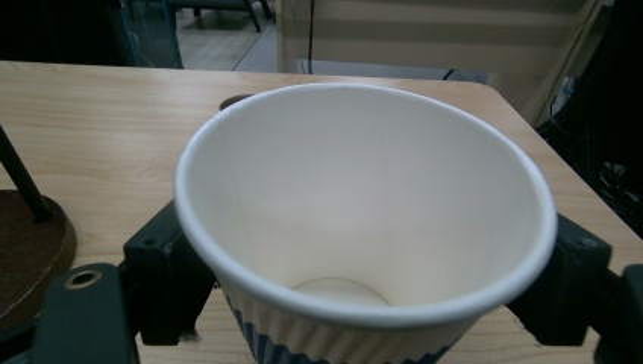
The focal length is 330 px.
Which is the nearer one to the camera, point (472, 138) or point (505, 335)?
point (472, 138)

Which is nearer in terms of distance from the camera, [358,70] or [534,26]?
[534,26]

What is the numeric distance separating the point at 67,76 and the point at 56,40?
1035 millimetres

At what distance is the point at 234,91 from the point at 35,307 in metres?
0.24

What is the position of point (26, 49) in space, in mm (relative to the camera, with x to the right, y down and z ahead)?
(-977, -445, 1090)

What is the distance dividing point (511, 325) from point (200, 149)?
14.6cm

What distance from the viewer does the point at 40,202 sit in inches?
6.19

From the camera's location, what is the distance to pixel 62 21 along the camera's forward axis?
1.09 meters

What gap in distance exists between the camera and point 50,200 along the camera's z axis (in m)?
0.17

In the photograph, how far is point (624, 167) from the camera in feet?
3.58

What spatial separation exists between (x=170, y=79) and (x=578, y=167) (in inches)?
50.80

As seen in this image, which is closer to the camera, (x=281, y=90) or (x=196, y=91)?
(x=281, y=90)

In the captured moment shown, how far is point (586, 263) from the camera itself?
6.3cm

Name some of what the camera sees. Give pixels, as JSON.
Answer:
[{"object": "paper cup", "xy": [364, 228]}]

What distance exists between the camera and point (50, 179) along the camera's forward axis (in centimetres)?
20.5

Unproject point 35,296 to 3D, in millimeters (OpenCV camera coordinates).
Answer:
(-116, 46, 133)

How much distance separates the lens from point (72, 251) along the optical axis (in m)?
0.16

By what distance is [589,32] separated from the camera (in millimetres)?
1238
